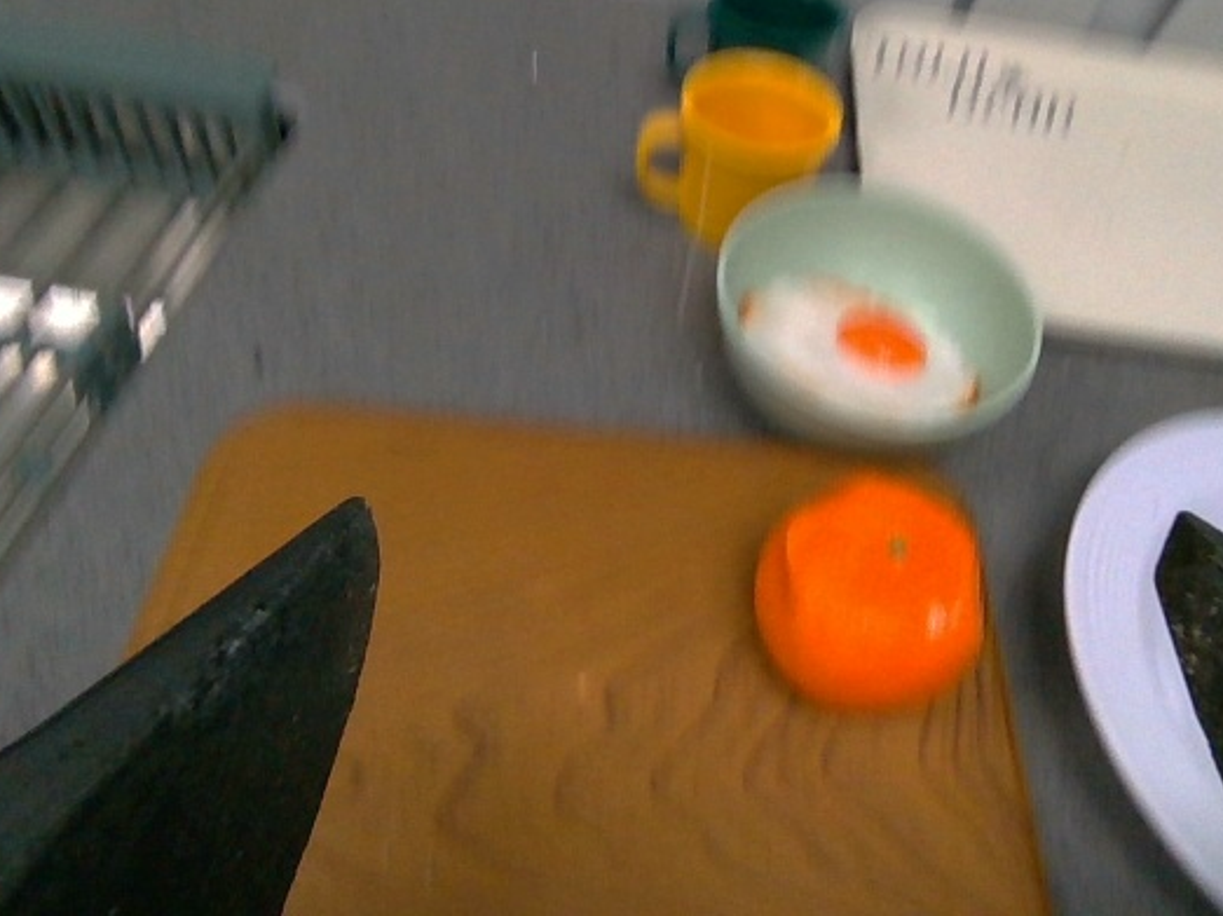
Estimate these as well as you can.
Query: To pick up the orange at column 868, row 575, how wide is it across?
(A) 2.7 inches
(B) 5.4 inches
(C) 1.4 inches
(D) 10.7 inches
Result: (A) 2.7 inches
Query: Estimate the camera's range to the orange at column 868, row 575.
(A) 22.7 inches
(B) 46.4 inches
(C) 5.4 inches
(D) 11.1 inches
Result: (D) 11.1 inches
